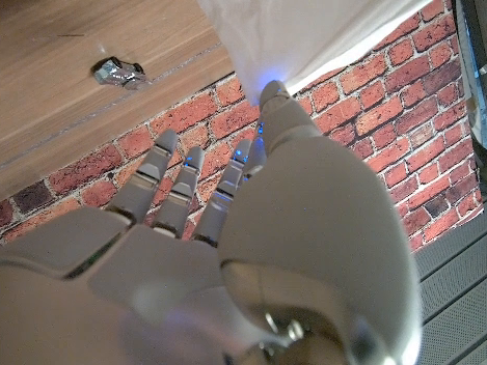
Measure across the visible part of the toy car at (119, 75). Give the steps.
Real size ≈ 2.6 cm
Endpoints: (117, 85), (122, 61)
Apparent size = sqrt((122 - 117)^2 + (85 - 61)^2) = 25 px
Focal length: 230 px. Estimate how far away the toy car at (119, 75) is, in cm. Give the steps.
Depth = focal length * real size / apparent size = 230 * 2.6 / 25 = 23.9 cm
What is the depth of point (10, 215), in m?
0.59
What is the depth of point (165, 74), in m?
0.37
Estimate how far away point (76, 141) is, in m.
0.45
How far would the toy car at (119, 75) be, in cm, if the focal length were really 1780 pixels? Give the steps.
Depth = focal length * real size / apparent size = 1780 * 2.6 / 25 = 185.1 cm
